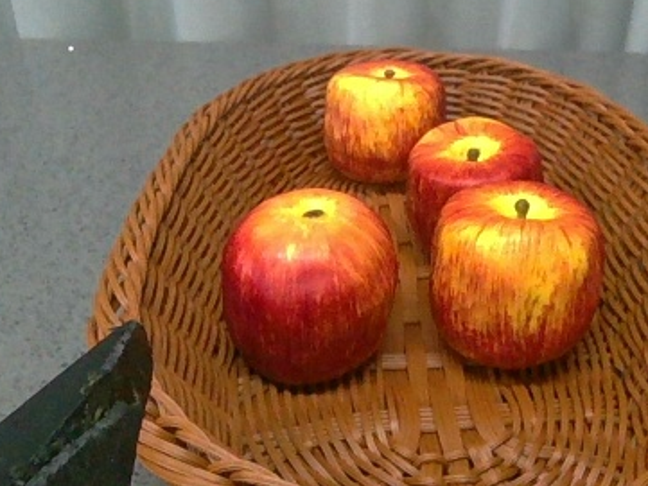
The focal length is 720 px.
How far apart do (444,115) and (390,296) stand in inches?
6.29

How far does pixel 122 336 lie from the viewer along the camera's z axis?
0.313ft

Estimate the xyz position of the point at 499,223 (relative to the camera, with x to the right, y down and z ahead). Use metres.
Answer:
(0.066, -0.008, 0.266)

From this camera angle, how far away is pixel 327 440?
10.56 inches

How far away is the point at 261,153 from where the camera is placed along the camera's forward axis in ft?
1.339

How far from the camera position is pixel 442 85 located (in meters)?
0.403

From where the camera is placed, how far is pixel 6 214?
42.8 centimetres

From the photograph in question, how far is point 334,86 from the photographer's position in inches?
15.47

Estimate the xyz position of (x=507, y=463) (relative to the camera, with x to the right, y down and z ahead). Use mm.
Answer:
(65, 78, 257)

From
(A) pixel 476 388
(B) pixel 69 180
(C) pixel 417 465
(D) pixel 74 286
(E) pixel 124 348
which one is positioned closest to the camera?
(E) pixel 124 348

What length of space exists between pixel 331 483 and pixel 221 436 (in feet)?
0.133

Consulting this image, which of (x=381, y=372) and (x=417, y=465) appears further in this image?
(x=381, y=372)

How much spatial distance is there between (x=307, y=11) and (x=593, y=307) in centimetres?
49.7

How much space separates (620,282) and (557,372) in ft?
0.184

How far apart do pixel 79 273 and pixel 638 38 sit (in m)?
0.545

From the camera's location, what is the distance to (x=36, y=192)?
0.449m

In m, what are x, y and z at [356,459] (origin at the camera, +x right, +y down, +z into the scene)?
(0.012, 0.077, 0.261)

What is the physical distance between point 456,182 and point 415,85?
91 mm

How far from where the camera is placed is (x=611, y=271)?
0.323m

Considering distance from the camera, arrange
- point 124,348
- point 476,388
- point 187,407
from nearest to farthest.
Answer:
point 124,348
point 187,407
point 476,388

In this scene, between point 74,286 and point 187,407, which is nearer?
point 187,407

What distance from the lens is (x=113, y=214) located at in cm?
42.5

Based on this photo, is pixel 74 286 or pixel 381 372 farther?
pixel 74 286
